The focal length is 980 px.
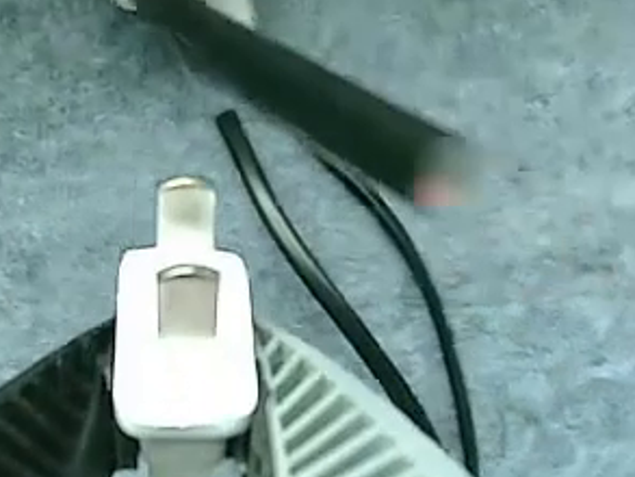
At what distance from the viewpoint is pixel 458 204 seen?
9.67 inches

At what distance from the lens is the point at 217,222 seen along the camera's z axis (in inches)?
9.67

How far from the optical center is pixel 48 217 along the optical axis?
0.241 m

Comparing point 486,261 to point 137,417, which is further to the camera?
point 486,261

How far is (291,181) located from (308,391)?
129mm

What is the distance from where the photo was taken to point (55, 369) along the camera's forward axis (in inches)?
4.68

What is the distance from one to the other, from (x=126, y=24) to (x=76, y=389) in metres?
0.140

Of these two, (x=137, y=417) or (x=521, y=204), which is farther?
(x=521, y=204)

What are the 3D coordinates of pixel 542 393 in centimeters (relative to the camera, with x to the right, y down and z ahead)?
(5.6, 3.9, 25.4)

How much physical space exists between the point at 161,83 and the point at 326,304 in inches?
2.71

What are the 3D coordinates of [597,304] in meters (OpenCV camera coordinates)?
(0.068, 0.016, 0.251)

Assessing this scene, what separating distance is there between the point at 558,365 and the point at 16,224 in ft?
0.459

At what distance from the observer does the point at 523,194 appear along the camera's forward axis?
246 millimetres

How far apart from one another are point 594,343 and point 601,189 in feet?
0.125

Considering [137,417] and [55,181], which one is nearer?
[137,417]

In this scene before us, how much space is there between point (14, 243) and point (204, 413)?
0.455 feet

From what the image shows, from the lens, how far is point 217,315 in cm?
12.5

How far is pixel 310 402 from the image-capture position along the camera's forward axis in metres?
0.117

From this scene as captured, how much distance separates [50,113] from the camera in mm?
238

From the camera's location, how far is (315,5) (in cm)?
23.6

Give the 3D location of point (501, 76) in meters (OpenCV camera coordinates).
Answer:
(0.044, -0.039, 0.240)
